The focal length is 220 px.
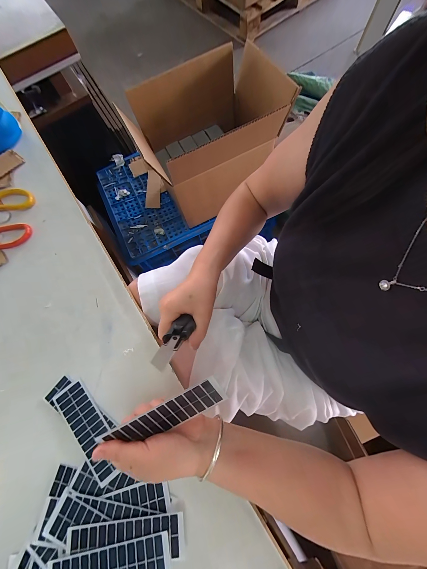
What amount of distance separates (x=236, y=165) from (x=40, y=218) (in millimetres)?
507

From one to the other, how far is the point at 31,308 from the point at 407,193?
1.611 ft

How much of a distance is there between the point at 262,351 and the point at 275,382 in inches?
2.15

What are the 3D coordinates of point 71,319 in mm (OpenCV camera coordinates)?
(-228, 56, 354)

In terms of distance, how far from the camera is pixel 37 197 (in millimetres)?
419

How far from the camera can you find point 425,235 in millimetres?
158

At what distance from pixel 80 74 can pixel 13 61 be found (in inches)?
13.78

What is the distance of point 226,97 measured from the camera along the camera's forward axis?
2.404 ft

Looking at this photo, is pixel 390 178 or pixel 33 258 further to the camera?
pixel 33 258

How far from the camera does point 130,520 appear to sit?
26.5 cm

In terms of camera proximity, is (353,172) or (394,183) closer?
(394,183)

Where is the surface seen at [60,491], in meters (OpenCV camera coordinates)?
(-0.199, 0.269, 0.288)

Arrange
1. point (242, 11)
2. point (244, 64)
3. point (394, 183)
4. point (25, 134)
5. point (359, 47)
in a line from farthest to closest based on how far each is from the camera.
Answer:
point (242, 11) > point (359, 47) > point (244, 64) > point (25, 134) > point (394, 183)

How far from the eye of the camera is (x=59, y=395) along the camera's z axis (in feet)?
1.05

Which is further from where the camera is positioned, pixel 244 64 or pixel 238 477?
pixel 244 64

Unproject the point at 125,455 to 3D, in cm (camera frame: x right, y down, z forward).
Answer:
(-8.8, 17.2, 22.3)

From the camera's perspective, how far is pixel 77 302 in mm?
362

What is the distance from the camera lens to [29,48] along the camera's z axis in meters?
0.52

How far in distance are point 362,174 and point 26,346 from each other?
48.1 centimetres

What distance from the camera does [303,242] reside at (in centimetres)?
26.1

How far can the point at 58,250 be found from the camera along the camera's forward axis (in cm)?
38.8

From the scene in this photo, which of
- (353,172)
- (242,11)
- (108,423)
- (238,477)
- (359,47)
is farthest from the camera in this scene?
(242,11)

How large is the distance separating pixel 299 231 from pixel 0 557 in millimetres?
545
